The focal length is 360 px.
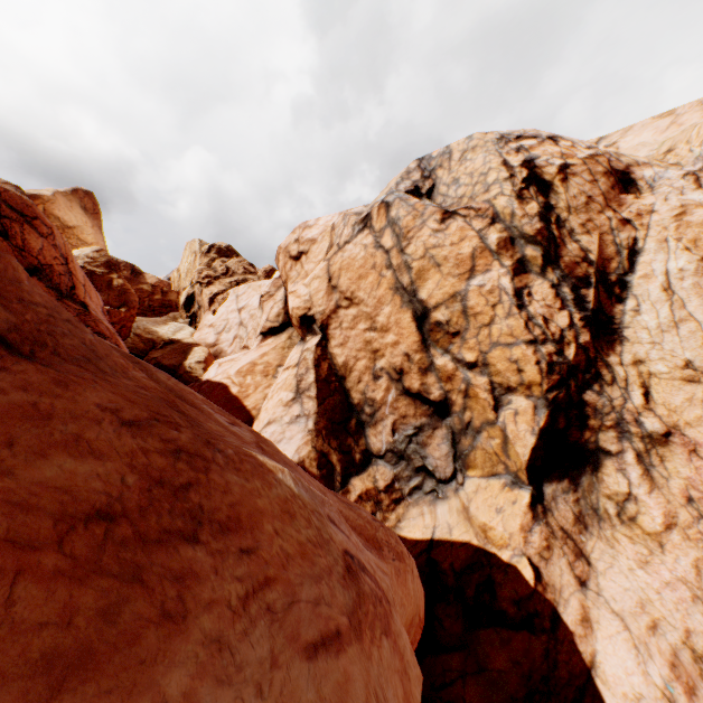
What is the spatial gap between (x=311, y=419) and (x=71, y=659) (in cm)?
1631

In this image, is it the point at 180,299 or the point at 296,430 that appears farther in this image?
the point at 180,299

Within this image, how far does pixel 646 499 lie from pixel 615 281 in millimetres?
9231

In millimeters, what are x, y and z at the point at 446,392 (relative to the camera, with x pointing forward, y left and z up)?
(16471, -4353, -1882)

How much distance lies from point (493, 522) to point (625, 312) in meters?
10.7

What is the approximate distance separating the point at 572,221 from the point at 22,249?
24525 millimetres

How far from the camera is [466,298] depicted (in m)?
15.9

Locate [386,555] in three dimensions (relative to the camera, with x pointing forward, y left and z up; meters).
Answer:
(6.59, -0.65, -3.76)

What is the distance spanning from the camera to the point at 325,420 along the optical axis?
17582 mm

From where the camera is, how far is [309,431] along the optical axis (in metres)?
16.8

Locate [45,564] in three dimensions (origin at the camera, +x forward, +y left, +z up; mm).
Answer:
(1212, 1033, -720)

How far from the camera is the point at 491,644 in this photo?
10.9 m

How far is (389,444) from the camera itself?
18056mm

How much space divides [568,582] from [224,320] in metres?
39.3

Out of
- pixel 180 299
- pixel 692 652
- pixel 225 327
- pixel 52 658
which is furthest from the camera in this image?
pixel 180 299

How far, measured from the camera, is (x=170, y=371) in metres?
38.1

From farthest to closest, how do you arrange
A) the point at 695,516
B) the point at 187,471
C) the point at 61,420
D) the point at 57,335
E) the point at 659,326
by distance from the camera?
the point at 659,326, the point at 695,516, the point at 57,335, the point at 187,471, the point at 61,420

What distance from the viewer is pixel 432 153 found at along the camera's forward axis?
19956mm

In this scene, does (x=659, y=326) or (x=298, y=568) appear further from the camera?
(x=659, y=326)

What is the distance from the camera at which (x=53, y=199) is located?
43.5 m

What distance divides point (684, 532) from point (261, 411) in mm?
18026

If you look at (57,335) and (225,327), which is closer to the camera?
(57,335)

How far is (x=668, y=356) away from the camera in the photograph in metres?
14.6
